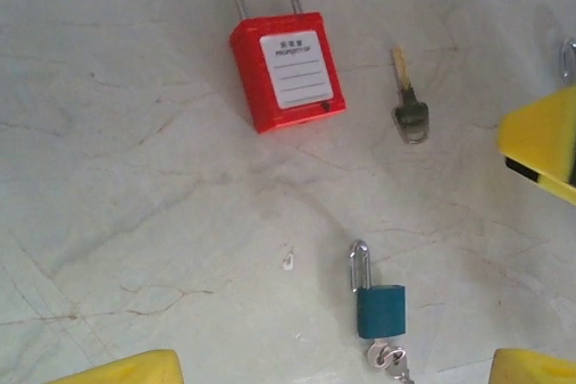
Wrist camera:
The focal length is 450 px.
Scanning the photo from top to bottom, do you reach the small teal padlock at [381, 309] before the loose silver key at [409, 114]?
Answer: no
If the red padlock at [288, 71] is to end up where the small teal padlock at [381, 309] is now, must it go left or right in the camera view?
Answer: right
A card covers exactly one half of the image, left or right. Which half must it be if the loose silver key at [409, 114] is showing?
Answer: left
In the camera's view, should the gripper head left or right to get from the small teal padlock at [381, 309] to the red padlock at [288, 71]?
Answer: left
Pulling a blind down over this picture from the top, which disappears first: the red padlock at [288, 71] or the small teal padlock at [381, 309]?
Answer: the red padlock
